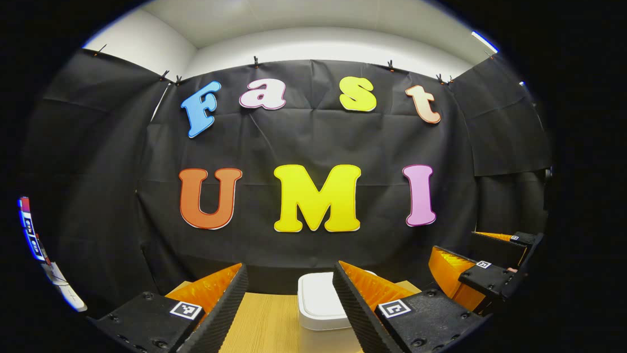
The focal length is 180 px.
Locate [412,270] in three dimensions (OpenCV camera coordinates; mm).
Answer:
(579, 578, 773)

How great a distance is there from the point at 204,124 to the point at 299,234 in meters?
0.796

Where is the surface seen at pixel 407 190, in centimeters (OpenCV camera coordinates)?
(47.0, 7.2, 81.7)

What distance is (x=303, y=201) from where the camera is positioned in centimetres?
79.4

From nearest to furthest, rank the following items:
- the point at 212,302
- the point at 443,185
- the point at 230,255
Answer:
1. the point at 212,302
2. the point at 230,255
3. the point at 443,185

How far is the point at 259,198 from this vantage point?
2.525 feet

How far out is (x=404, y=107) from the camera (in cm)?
96.2

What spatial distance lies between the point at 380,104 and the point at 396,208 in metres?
0.682

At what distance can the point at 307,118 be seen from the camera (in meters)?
0.866

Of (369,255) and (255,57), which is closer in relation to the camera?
(369,255)

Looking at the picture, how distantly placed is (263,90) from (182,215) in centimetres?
85.6

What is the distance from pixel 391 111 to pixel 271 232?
0.998 metres

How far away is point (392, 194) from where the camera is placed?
0.811m

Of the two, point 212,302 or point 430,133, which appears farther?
point 430,133

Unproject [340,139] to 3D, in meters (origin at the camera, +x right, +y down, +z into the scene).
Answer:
(0.136, -0.208, 0.873)

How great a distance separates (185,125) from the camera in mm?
769

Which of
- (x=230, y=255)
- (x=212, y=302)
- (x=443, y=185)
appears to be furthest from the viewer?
(x=443, y=185)

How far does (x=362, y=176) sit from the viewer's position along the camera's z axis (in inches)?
33.14

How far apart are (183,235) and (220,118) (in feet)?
2.311

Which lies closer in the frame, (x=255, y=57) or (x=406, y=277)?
(x=406, y=277)

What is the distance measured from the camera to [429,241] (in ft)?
2.607

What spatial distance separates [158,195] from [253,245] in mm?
563

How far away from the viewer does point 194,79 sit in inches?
32.63
